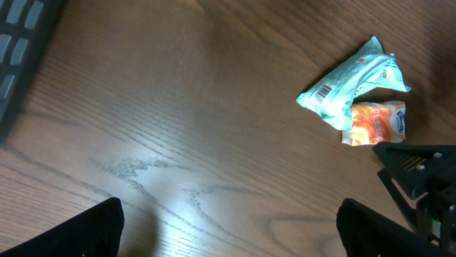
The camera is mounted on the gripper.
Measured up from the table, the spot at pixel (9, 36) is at two inches.
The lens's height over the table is eleven inches.
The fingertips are eight inches off the table.
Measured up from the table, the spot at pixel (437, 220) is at five inches.
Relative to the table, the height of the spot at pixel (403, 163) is four inches.
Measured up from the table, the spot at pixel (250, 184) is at zero inches.
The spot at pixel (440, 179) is five inches above the table.
